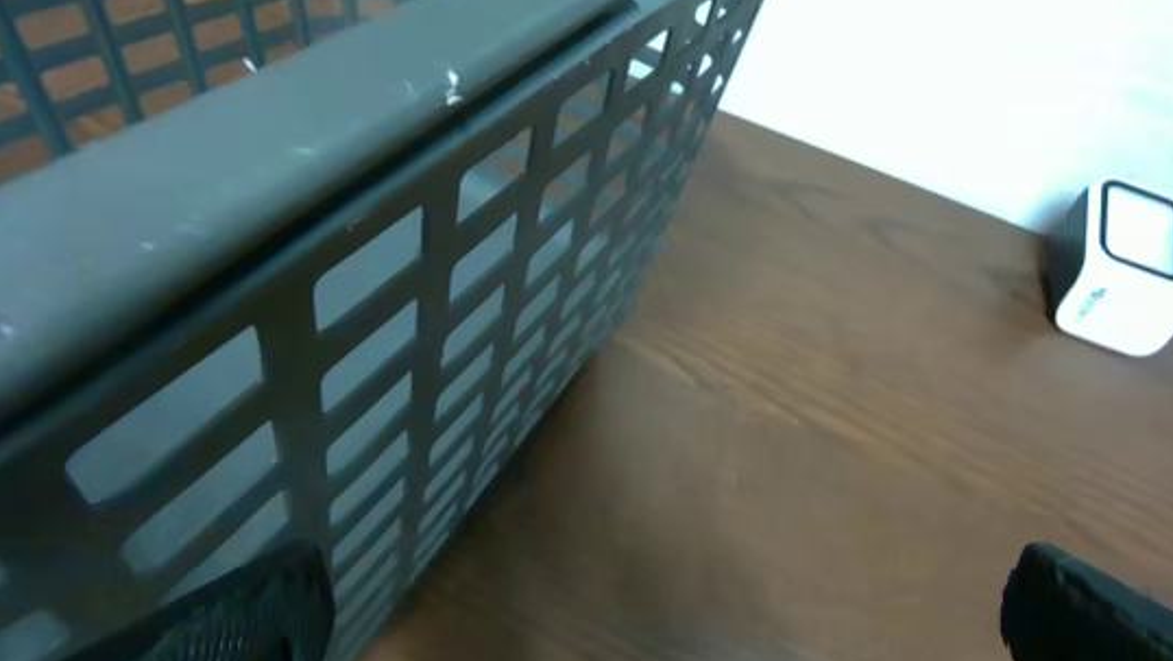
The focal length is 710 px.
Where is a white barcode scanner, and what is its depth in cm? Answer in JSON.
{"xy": [1121, 278], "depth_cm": 51.9}
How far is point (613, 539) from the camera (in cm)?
34.5
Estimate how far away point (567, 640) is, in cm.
30.8
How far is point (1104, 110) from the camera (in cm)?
57.7
